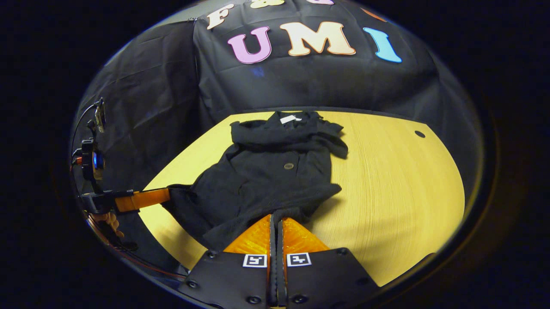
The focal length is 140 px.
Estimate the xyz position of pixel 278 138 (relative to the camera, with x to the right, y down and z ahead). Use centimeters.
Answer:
(1.6, -8.4, 35.1)

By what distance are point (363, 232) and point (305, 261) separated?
0.171 metres

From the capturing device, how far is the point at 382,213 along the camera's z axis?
178 millimetres

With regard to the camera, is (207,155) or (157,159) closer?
(207,155)

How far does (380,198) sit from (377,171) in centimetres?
8.1

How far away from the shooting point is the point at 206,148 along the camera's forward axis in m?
0.497

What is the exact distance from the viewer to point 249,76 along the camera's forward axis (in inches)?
27.62

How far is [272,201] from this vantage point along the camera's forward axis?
234mm

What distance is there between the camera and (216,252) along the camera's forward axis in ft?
0.229

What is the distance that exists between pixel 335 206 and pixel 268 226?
155mm

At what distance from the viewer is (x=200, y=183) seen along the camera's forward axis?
315 millimetres

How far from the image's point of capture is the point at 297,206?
0.610 ft

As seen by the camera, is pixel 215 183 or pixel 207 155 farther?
pixel 207 155

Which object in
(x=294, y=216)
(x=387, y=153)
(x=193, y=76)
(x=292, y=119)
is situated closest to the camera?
(x=294, y=216)

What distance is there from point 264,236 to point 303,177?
0.651 ft

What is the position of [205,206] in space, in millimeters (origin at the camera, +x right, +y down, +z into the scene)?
(-135, 88, 257)

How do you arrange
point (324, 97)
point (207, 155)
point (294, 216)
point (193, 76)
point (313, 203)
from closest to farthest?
point (294, 216), point (313, 203), point (207, 155), point (324, 97), point (193, 76)

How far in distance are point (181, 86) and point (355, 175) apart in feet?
3.897

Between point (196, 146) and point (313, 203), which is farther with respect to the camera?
point (196, 146)

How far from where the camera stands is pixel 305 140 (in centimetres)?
33.6

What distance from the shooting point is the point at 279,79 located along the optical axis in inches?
26.18

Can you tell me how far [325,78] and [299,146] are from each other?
1.882 feet

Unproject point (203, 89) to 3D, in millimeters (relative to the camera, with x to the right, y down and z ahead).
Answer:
(-532, -699, 854)
